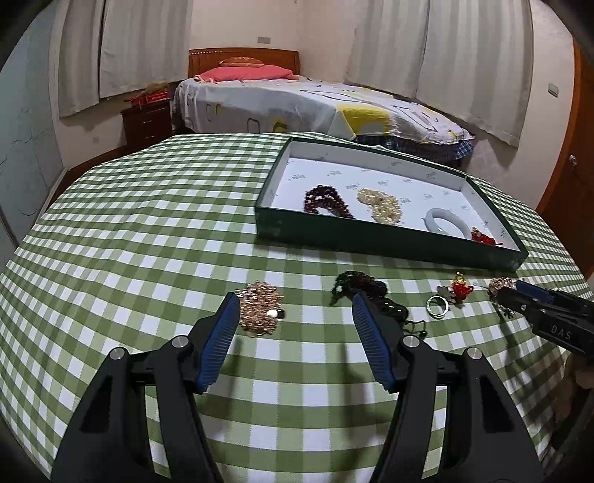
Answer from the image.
Query: Not the pixel distance, the real one: how far is the spot at pixel (453, 102) from the spot at pixel (463, 101)? Round it.
Result: 9 cm
Query: How far is it from the spot at pixel (286, 414) over to the spot at pixel (300, 374)? Round it.
Result: 3 cm
Query: What's the depth to the spot at pixel (110, 240)? Round it.
Result: 18 cm
